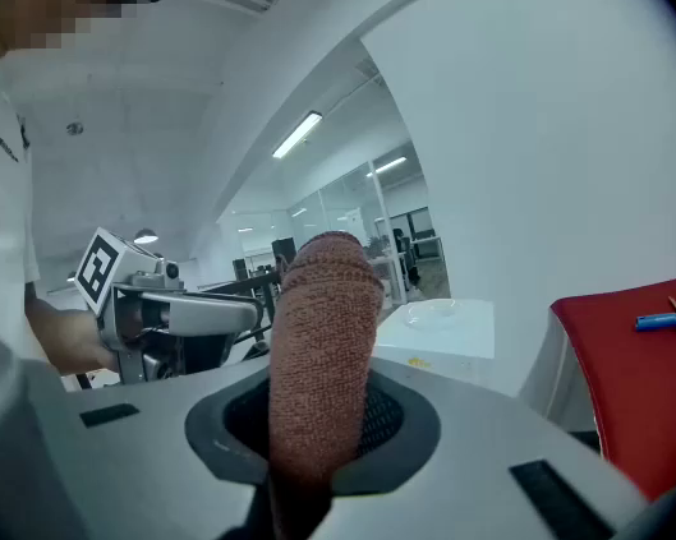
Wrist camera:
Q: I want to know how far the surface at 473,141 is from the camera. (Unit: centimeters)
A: Approximately 54.4cm
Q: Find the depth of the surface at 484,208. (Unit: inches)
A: Approximately 23.3in
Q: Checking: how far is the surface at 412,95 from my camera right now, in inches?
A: Approximately 24.2in
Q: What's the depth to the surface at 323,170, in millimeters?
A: Approximately 3413mm
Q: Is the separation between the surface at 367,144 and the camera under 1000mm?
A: Nope
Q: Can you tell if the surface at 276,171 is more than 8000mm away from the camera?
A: Nope
